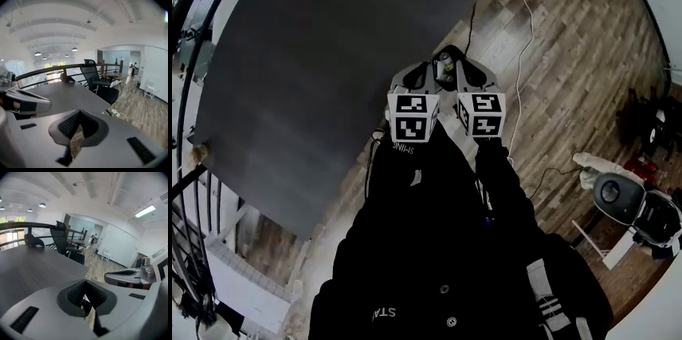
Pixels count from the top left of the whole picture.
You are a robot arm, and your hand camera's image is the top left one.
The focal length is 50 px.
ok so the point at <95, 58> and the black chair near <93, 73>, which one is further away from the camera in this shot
The point at <95, 58> lies farther out.
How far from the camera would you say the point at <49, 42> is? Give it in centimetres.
It's roughly 330.6 cm from the lens.
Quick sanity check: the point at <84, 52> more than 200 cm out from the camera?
Yes.
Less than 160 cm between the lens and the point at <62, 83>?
Yes.
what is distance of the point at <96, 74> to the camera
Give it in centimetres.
Roughly 114.1 cm from the viewpoint.
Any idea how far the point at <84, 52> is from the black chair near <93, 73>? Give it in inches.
About 197.3 in apart.
